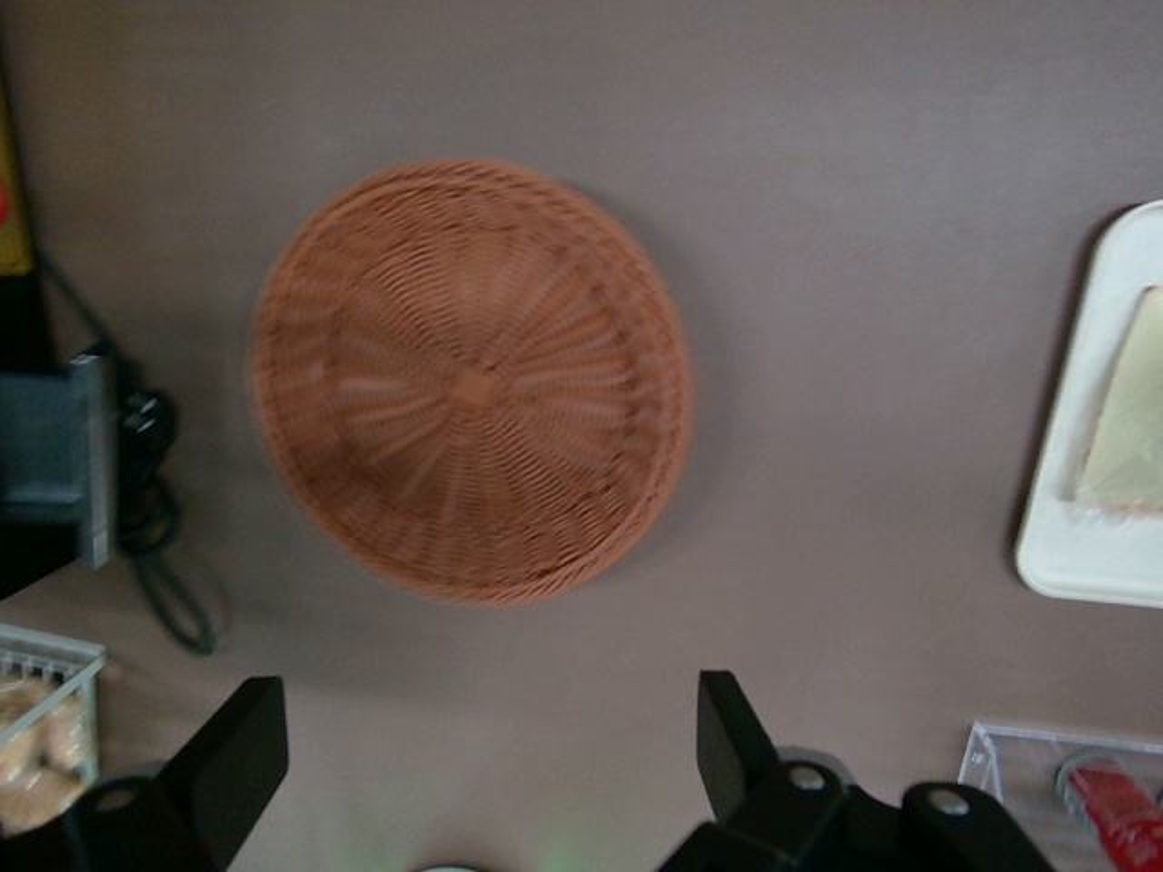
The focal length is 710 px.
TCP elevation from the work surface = 346 mm
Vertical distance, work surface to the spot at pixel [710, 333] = 0 mm
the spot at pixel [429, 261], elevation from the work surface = 15 mm
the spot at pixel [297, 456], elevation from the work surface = 44 mm
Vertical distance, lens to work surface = 485 mm
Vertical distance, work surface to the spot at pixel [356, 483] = 21 mm
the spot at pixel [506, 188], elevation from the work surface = 58 mm
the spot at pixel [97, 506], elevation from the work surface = 80 mm
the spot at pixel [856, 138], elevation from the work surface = 0 mm
